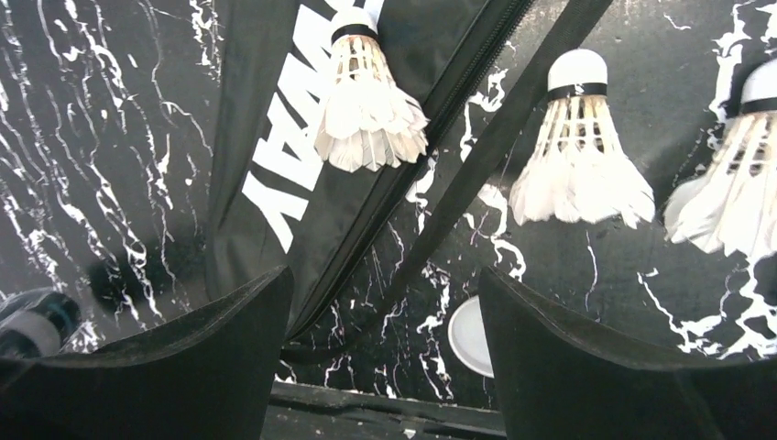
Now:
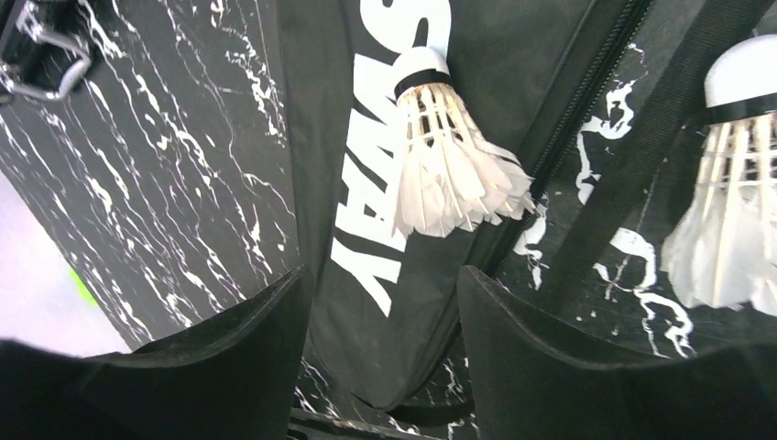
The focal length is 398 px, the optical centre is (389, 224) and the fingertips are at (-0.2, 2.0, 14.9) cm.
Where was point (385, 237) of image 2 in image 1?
[297, 176]
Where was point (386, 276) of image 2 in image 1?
[292, 213]
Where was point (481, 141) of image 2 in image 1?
[395, 88]
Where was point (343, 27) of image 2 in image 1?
out of view
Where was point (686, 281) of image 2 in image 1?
[522, 205]
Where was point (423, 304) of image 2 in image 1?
[323, 241]
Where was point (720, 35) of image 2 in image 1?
[561, 45]
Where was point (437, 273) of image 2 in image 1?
[340, 211]
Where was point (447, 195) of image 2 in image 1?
[361, 131]
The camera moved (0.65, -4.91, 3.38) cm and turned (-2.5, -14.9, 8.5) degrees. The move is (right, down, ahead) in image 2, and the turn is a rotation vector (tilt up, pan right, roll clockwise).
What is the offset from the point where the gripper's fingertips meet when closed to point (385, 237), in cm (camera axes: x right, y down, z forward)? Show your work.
In image 1: (297, 176)
Lens distortion: small
Without the rotation = (297, 176) rotated by (2.5, 14.9, -8.5) degrees = (394, 166)
Shift in y = 166 - 237 = -71 px
Pixels from centre = 166 - 224 = -58 px
Depth = (focal length * move down - pixels from centre * move ahead) / shift = (398 * (-4.91) - (-58) * 3.38) / (-71) = (-1954.18 - (-196.04)) / (-71) = -1758.14 / (-71) = 24.8 cm
Right of the camera = (x - centre x) * depth / focal length = (385 - 389) * 24.8 / 398 = -0.2 cm
Down from the camera = (y - centre y) * depth / focal length = (237 - 224) * 24.8 / 398 = 0.8 cm
From the fingertips = (right, down, depth) - fingertips = (-0.2, 0.8, 24.8) - (-0.2, 2.0, 14.9) = (0.0, -1.2, 9.9) cm
Between the fingers? no
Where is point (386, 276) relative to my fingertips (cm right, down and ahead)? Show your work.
In image 1: (292, 213)
Lens distortion: small
Without the rotation = (292, 213) rotated by (2.5, 14.9, -8.5) degrees = (395, 203)
Shift in y = 203 - 276 = -73 px
Pixels from centre = 203 - 224 = -21 px
Depth = (focal length * move down - pixels from centre * move ahead) / shift = (398 * (-4.91) - (-21) * 3.38) / (-73) = (-1954.18 - (-70.98)) / (-73) = -1883.2 / (-73) = 25.8 cm
Right of the camera = (x - centre x) * depth / focal length = (386 - 389) * 25.8 / 398 = -0.2 cm
Down from the camera = (y - centre y) * depth / focal length = (276 - 224) * 25.8 / 398 = 3.4 cm
From the fingertips = (right, down, depth) - fingertips = (-0.2, 3.4, 25.8) - (-0.2, 2.0, 14.9) = (0.0, 1.4, 10.9) cm
Between the fingers? no
